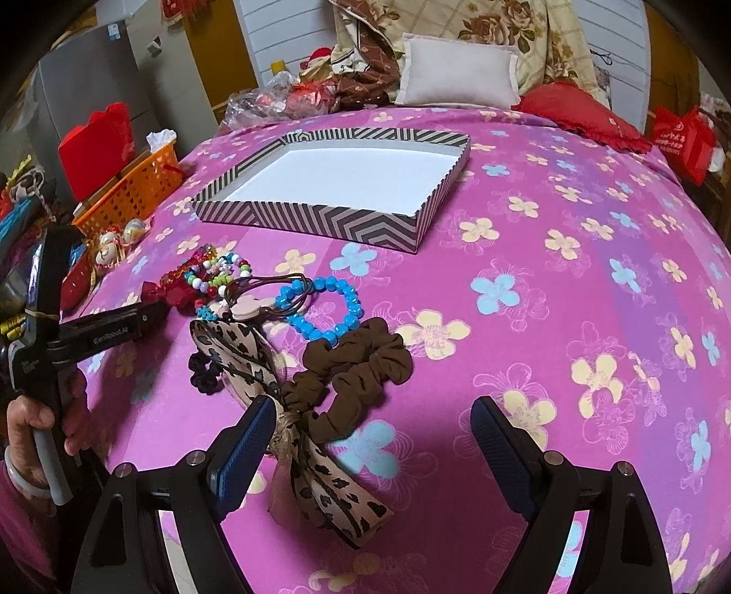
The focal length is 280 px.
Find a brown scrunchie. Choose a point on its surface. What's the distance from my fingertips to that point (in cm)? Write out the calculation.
Where the fingertips would meet: pixel (370, 402), depth ≈ 12.9 cm
Brown scrunchie: pixel (371, 355), depth ≈ 15.7 cm
Ahead = object depth - fingertip depth = 15.7 - 12.9 = 2.8 cm
Right of the fingertips ≈ 0.1 cm
Down from the fingertips ≈ -1.9 cm
Total distance = √(ahead² + right² + down²) = √(2.8² + 0.1² + (-1.9)²) = 3.4 cm
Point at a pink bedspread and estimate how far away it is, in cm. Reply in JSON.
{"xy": [567, 285], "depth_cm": 18.0}
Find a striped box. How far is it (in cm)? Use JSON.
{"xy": [384, 230], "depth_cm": 21.4}
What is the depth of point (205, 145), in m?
0.640
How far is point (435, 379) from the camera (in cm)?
15.9
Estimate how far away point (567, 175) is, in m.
0.285
